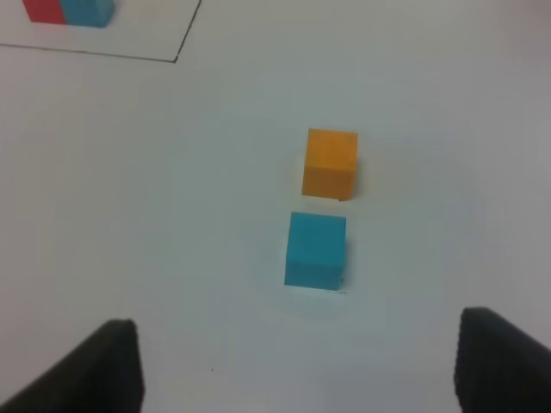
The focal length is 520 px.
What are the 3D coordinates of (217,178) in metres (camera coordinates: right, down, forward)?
(-0.052, -0.025, 0.450)

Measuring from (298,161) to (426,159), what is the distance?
117mm

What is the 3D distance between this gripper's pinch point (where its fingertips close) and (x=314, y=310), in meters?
0.261

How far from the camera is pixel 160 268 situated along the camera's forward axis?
0.392 m

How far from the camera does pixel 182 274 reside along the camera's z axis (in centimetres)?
39.0

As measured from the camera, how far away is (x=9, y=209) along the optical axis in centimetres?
41.8

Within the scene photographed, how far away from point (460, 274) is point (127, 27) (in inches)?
16.92

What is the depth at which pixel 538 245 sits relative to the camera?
1.387 feet

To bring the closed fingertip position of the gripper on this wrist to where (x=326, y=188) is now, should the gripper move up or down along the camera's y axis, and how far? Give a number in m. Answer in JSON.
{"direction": "up", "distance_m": 0.046}

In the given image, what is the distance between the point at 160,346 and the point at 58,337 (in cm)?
6.9

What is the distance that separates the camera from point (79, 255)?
1.295 feet

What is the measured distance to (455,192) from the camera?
454 mm

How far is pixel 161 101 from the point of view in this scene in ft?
1.664

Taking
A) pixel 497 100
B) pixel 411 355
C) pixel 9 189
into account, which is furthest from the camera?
pixel 497 100

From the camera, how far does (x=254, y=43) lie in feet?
1.881

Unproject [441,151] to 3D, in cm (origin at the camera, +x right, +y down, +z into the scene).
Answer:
(15.0, -5.1, 48.4)

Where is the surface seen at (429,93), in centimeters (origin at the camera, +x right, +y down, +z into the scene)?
(15.4, -11.6, 53.6)

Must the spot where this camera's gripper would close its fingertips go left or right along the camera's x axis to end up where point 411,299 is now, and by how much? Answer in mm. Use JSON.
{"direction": "right", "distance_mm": 96}

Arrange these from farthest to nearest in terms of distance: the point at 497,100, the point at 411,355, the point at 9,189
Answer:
1. the point at 497,100
2. the point at 9,189
3. the point at 411,355

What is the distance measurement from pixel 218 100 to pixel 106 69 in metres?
0.121

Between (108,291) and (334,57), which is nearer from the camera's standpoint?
(108,291)

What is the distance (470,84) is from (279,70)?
19.9 cm

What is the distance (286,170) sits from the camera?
46.0cm

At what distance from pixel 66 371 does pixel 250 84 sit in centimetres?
46.4

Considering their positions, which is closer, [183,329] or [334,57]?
[183,329]

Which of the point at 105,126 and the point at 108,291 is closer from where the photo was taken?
the point at 108,291

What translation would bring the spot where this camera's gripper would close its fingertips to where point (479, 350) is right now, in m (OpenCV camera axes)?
(0.038, -0.001, -0.013)
